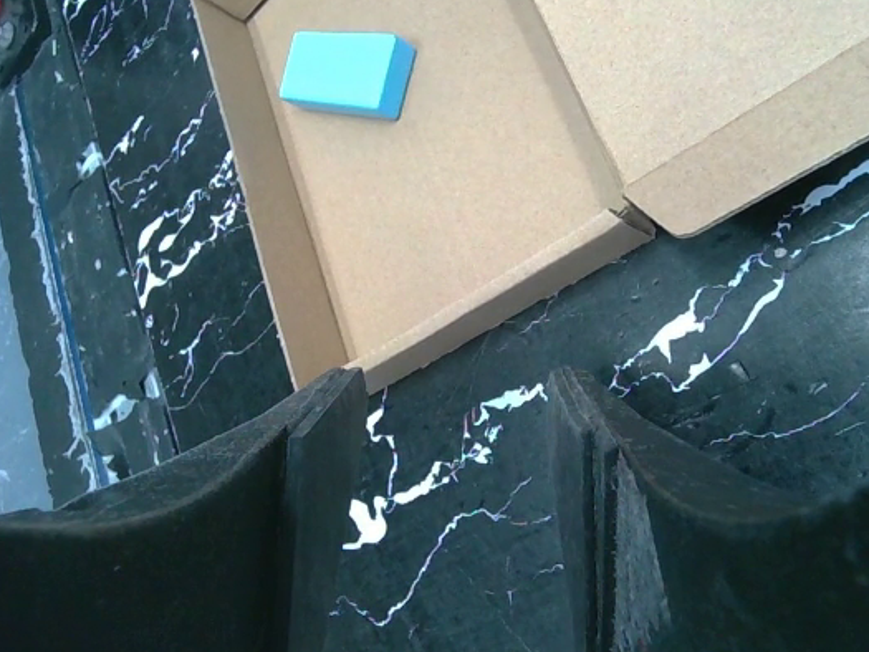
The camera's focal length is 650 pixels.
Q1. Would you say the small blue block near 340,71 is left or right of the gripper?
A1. It's left for the small blue block near 340,71.

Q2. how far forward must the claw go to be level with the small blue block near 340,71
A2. The small blue block near 340,71 is 15 cm ahead.

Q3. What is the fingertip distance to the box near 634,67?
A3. approx 10 cm

